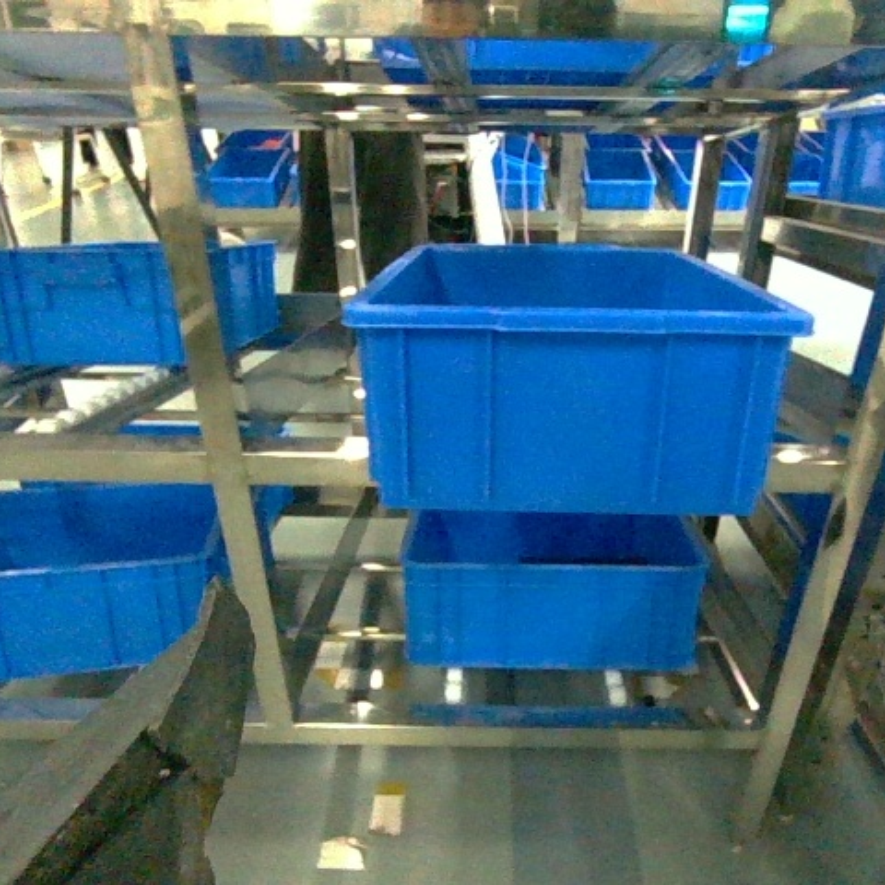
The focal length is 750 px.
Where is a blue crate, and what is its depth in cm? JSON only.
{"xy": [541, 377], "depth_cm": 56.8}
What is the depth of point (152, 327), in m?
1.04
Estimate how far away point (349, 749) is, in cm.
125.4
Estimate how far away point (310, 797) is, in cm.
117.4
